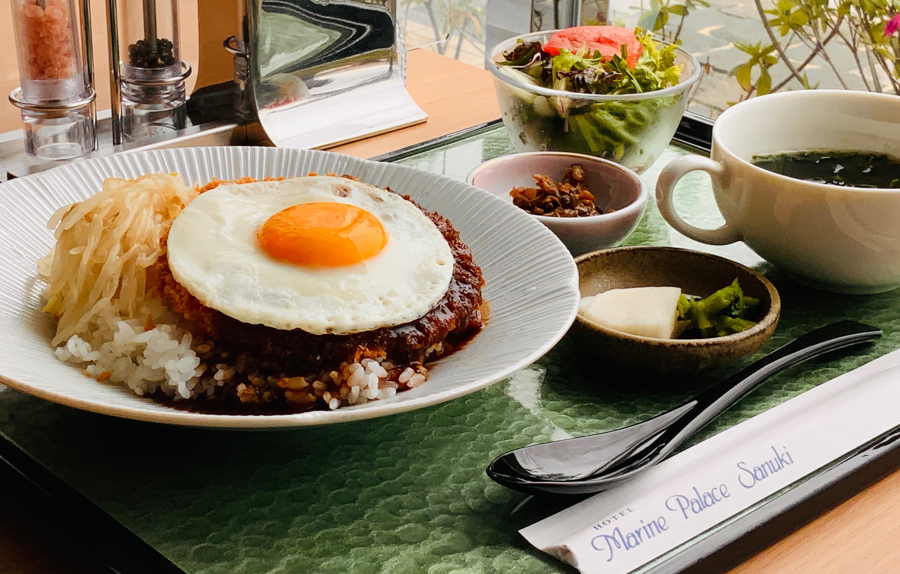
> Can you tell how far pixel (671, 463) is from the camera?
1. 1.105 meters 2. 0.512 meters
2
> Which is nearest the camera out of the fried egg and the glass salad bowl located at (589, 112)?
1. the glass salad bowl 2. the fried egg
2
> The glass salad bowl located at (589, 112) and the brown ceramic dish located at (691, 283): distance?
1. 0.141 meters 2. 0.203 meters
1
> For the log: distance between the black spoon located at (659, 429) and pixel (388, 300)?
1. 0.118 meters 2. 0.057 meters
1
> Could you work out the distance between the small pink bowl located at (597, 180) and the fried egg located at (311, 254)?
1. 0.946 meters 2. 0.442 meters 3. 0.207 meters
3
